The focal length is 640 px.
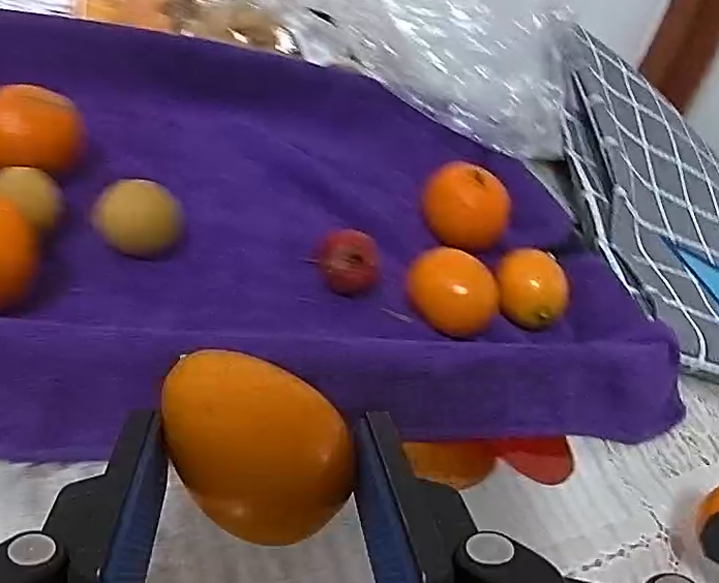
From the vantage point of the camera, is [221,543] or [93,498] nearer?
[93,498]

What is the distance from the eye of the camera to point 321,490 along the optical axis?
4.37 inches

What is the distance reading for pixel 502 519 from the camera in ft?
0.66

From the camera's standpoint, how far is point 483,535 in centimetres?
8.4

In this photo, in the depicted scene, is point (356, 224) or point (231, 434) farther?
point (356, 224)

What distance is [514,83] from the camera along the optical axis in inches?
15.29

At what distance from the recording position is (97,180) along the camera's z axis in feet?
0.77

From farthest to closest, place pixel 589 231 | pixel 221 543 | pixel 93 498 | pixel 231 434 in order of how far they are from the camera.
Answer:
pixel 589 231
pixel 221 543
pixel 231 434
pixel 93 498

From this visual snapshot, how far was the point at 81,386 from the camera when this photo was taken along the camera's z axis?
14.0 cm

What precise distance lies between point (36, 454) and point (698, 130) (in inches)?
28.87

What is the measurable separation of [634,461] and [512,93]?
239 mm

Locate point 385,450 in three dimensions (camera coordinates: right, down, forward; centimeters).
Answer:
(0.5, 2.7, 10.7)

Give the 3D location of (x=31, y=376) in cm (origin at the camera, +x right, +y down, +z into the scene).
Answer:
(-7.6, 2.1, 13.4)

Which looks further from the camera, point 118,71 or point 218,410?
point 118,71

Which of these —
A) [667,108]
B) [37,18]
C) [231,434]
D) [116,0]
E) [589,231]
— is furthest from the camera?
[667,108]

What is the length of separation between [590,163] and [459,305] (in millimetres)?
234

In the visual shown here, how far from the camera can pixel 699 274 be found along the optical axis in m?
0.39

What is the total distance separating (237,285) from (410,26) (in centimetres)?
23.9

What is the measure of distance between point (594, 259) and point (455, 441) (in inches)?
5.07

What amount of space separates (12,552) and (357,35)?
34.5cm

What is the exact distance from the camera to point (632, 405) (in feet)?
0.81

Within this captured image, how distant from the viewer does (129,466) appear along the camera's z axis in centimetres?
9.4

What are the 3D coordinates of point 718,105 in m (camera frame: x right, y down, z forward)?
(0.420, -0.203, 0.625)
